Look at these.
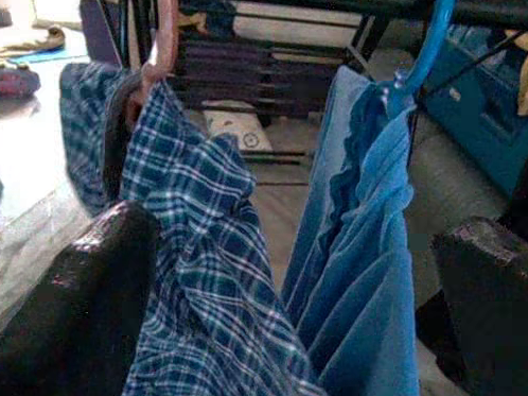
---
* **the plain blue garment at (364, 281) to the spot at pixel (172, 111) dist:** 0.125 metres.
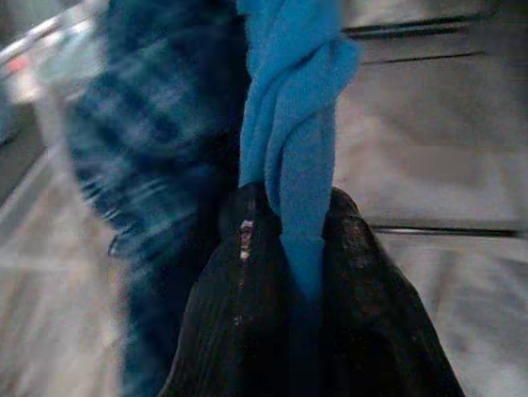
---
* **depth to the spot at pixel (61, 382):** 0.840 metres.
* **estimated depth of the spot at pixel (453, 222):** 0.866 metres.
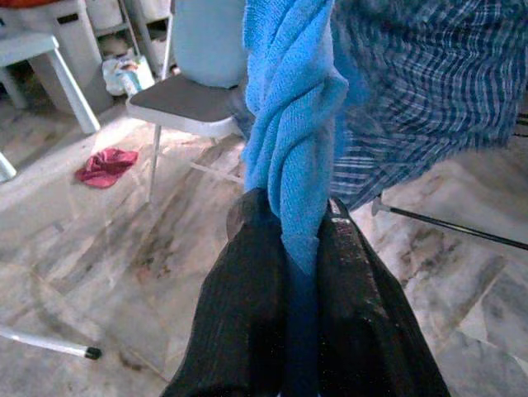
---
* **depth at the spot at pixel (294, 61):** 0.077 metres.
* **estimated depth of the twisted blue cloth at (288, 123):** 0.076 metres.
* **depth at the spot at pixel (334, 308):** 0.060 metres.
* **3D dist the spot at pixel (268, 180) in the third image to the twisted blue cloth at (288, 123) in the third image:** 0.014 metres.
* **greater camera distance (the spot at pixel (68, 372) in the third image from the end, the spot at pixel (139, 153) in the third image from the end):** The spot at pixel (139, 153) in the third image from the end.
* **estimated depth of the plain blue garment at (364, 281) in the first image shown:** 0.188 metres.
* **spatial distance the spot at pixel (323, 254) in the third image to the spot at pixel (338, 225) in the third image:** 0.008 metres.
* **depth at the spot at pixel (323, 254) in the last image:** 0.068 metres.
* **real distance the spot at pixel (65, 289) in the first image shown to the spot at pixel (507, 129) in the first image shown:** 0.908 metres.
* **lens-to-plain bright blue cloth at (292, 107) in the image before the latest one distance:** 0.069 metres.
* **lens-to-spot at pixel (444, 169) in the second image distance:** 0.934 metres.
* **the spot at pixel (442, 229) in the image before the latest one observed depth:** 0.861 metres.
